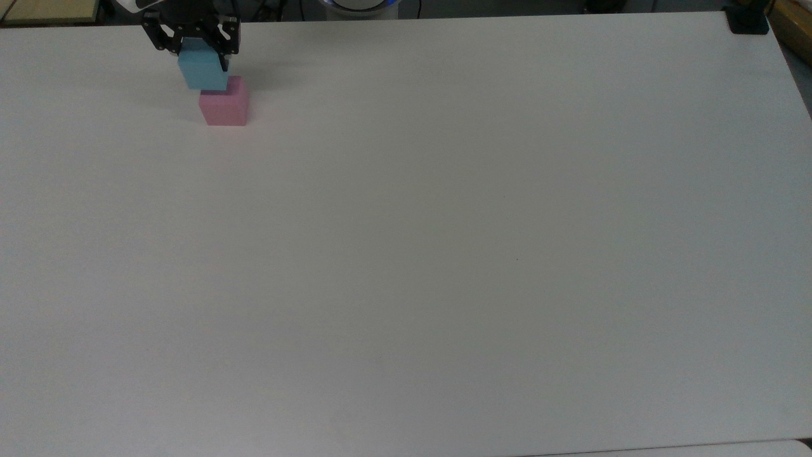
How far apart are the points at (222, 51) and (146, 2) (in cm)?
16.2
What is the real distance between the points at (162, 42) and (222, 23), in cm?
10.3
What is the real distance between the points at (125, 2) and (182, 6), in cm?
7.8
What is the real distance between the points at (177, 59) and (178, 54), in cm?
1.8
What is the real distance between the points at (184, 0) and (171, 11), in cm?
2.8
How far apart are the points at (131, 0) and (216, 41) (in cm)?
16.5
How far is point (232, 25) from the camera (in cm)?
82.5
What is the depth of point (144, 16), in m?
0.82
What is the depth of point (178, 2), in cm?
75.4
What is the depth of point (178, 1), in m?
0.75
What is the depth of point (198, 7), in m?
0.77
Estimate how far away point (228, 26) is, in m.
0.83
